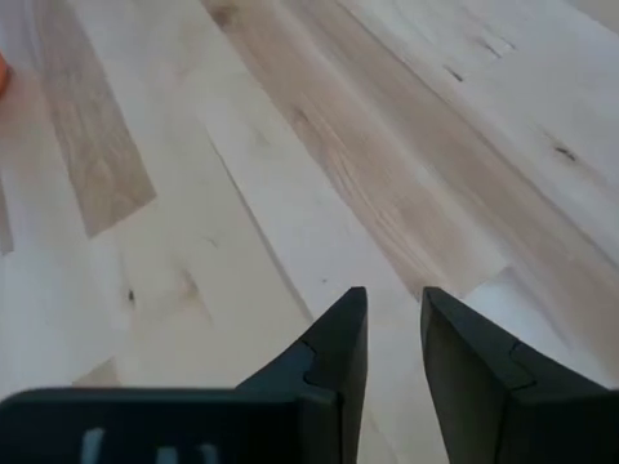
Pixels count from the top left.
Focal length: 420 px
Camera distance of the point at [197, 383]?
197 millimetres
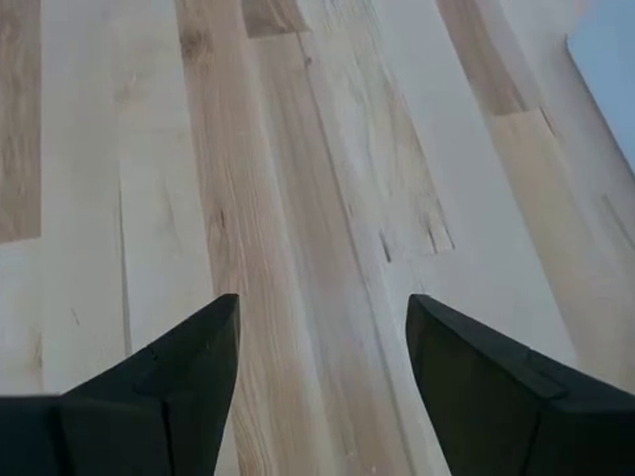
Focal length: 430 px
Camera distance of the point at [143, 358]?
69 millimetres
